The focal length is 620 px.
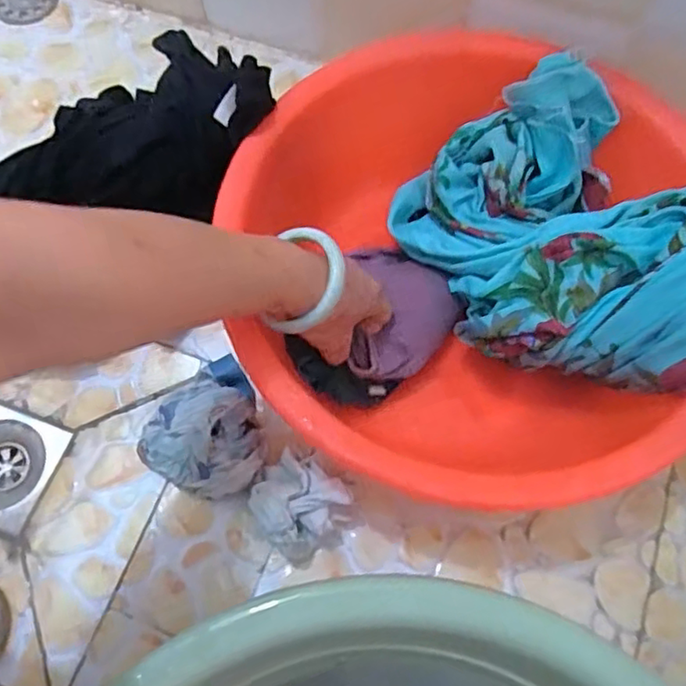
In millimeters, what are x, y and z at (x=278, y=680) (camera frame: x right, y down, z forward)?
(-40, 211, 388)

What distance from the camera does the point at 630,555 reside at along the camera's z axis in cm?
50.5

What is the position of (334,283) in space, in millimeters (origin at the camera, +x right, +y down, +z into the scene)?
(-6, -40, 418)

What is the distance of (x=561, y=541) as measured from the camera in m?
0.51

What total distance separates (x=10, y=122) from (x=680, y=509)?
75.7cm

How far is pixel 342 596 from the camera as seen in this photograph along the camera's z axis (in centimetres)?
34.8

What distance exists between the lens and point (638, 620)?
487 mm

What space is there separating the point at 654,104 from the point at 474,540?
418 mm

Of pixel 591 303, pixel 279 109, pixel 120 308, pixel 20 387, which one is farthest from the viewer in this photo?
pixel 20 387

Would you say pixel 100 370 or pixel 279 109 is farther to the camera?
pixel 100 370

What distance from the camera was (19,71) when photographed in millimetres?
680

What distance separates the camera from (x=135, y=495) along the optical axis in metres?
0.53

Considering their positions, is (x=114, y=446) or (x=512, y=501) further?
(x=114, y=446)

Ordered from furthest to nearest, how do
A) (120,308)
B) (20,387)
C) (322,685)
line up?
1. (20,387)
2. (322,685)
3. (120,308)

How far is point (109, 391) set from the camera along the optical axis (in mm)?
557

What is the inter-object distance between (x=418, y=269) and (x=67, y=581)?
1.281 ft

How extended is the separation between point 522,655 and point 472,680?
6.2cm

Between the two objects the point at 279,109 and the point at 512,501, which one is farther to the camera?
the point at 279,109

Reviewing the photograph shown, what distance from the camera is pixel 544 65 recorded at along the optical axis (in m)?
0.51

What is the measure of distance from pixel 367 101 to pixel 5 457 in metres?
0.45

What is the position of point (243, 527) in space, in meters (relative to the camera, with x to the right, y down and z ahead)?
(-0.083, 0.154, 0.520)

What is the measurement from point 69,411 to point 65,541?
11.2cm

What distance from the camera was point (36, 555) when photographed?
0.51 meters
